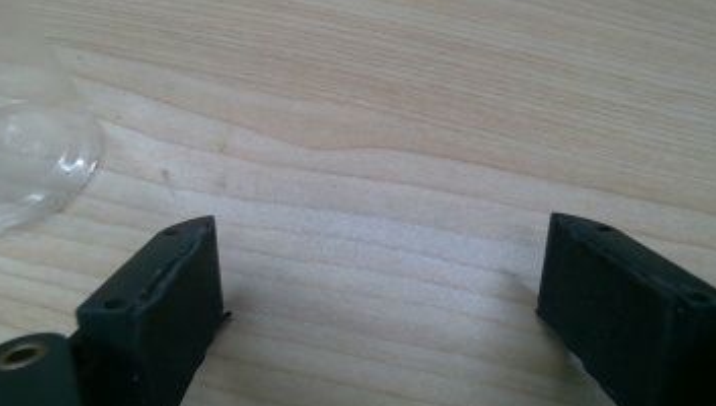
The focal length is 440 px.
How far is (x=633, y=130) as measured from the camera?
0.433 ft

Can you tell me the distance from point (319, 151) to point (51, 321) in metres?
0.078

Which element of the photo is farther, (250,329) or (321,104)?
(321,104)

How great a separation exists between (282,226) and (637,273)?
0.076 metres

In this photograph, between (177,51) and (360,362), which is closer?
(360,362)

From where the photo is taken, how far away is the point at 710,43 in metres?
0.152

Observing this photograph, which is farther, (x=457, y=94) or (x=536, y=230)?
(x=457, y=94)

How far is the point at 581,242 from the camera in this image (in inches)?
3.09

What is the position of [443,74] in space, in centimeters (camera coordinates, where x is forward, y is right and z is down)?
(14.2, 2.7, -4.1)

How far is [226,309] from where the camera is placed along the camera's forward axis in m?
0.102

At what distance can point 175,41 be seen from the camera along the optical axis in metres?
0.146

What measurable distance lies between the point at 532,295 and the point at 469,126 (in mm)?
52

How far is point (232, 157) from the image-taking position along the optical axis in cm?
12.3

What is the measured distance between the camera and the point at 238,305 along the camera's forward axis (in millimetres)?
102

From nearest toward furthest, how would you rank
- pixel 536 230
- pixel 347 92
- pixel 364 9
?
pixel 536 230 → pixel 347 92 → pixel 364 9

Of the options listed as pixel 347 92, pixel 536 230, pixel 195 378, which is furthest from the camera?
pixel 347 92

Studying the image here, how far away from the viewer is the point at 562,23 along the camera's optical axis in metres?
0.155

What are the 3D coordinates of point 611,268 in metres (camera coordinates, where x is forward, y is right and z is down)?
(0.072, 0.041, 0.011)

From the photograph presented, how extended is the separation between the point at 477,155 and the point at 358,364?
0.066m

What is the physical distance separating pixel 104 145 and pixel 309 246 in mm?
68

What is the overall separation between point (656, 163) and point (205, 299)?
12.5 cm

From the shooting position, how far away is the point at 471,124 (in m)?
0.131

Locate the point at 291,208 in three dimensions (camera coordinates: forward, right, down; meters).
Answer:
(0.115, -0.018, 0.001)
